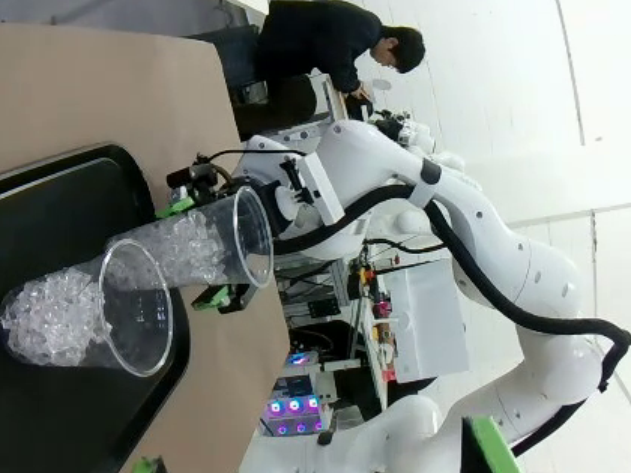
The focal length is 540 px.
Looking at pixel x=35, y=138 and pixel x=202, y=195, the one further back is pixel x=202, y=195.
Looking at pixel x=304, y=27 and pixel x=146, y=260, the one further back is pixel x=304, y=27.
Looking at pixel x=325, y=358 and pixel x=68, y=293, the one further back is pixel x=325, y=358.
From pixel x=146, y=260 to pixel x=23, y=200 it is 0.13 metres.
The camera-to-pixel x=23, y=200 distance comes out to 0.39 metres.
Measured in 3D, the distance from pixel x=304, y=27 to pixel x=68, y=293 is 2.34 metres.
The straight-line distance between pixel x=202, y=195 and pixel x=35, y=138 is 0.17 metres.
